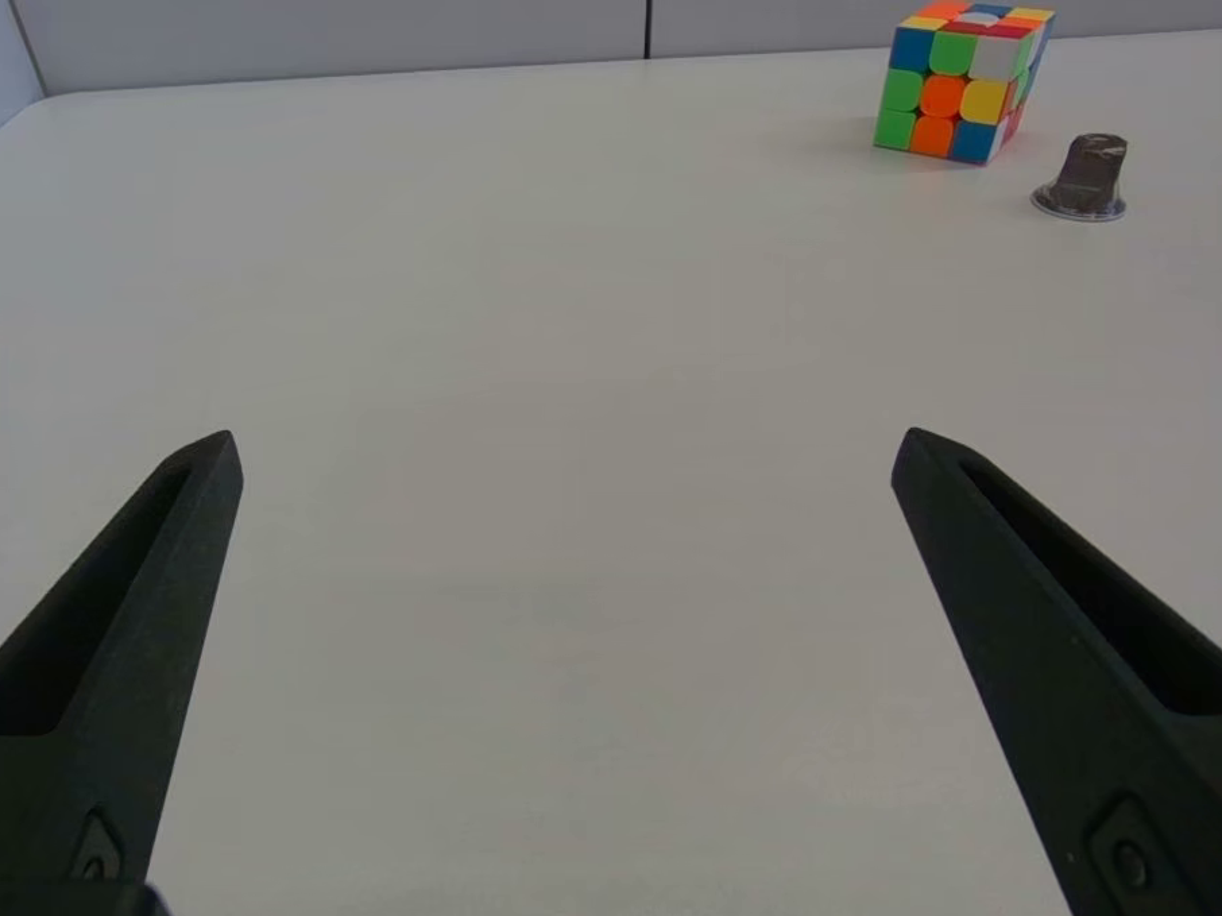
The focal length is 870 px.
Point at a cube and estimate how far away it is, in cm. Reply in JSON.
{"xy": [970, 45], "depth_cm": 39.3}
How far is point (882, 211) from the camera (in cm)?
38.8
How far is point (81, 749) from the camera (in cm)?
7.0
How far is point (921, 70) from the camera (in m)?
0.411
